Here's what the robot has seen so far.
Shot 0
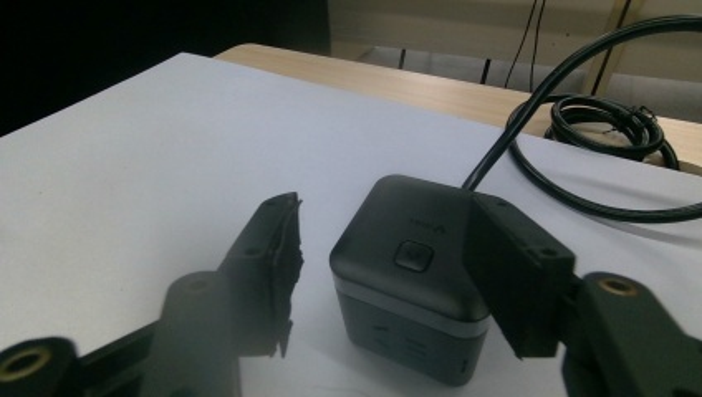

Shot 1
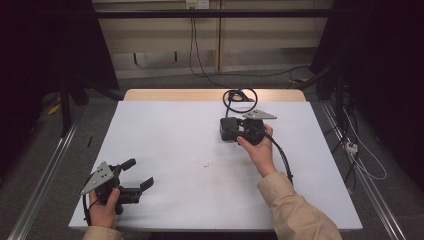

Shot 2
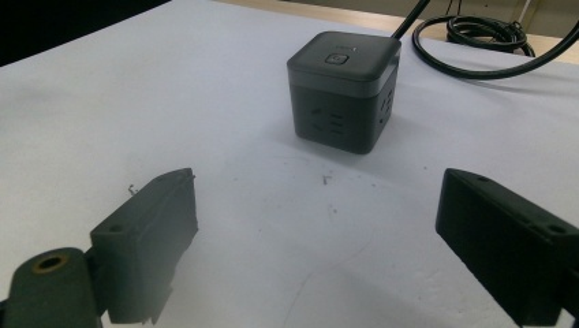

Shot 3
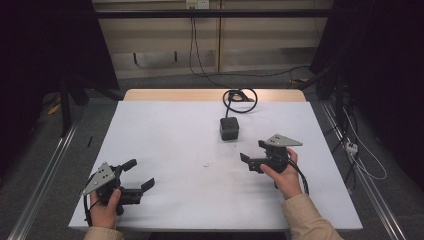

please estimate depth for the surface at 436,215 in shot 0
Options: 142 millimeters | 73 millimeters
142 millimeters
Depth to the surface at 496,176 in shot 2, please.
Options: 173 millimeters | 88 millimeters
173 millimeters
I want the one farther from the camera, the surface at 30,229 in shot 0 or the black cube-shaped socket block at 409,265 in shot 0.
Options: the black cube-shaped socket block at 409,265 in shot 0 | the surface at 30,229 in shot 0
the surface at 30,229 in shot 0
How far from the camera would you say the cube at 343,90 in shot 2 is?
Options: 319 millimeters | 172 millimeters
172 millimeters
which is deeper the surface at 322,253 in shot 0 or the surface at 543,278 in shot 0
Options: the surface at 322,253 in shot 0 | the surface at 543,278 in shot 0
the surface at 322,253 in shot 0
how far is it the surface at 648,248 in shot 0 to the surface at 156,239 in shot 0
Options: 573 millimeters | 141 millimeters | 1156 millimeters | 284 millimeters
284 millimeters
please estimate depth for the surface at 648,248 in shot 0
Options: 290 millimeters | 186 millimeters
186 millimeters
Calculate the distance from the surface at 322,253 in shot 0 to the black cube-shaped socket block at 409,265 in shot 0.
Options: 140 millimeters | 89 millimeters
89 millimeters
